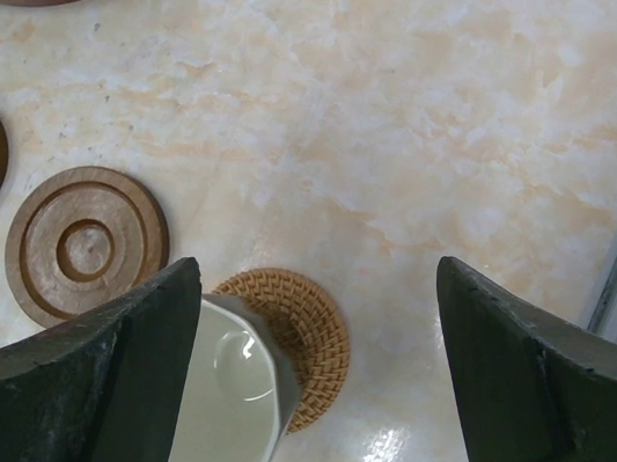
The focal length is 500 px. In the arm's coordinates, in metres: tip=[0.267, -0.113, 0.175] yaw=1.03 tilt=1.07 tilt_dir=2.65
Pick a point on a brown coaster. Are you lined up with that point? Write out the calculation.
Brown coaster: at (285, 298)
Where the gripper would land if it went straight down: (348, 288)
Offset right in the image ~ -0.039 m
Offset up in the image ~ -0.006 m
Image right, in the arm's axes = (cos(yaw), sin(yaw)) = (cos(1.03), sin(1.03)) = (0.515, 0.857)
Image up, in the arm's axes = (-sin(yaw), cos(yaw)) = (-0.857, 0.515)
Move = offset right * image right + offset up * image up = -0.039 * (0.515, 0.857) + (-0.006) * (-0.857, 0.515) = (-0.015, -0.037) m
New position = tip + move = (0.267, -0.113) + (-0.015, -0.037) = (0.252, -0.150) m
Distance to move = sqrt((-0.015)**2 + (-0.037)**2) = 0.040 m
Lined up (within 0.02 m)? 0.040 >= 0.02, so no
